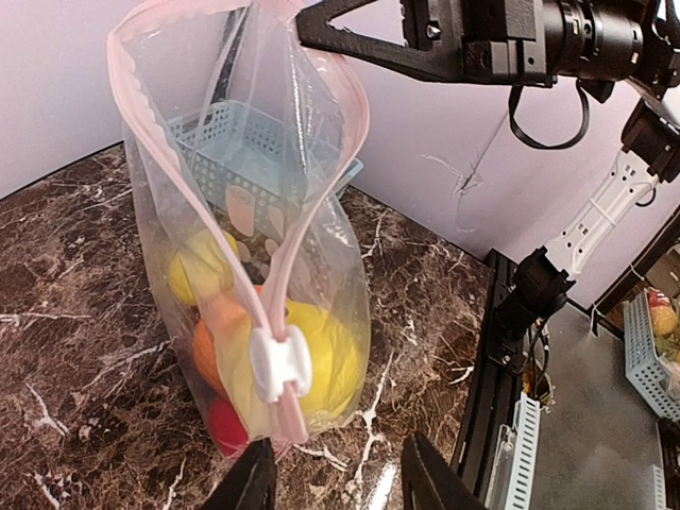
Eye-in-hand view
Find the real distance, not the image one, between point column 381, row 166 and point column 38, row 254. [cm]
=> 64.1 centimetres
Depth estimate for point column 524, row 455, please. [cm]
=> 37.7 centimetres
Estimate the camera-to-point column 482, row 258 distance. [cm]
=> 75.2 centimetres
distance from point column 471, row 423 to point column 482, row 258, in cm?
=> 43.8 centimetres
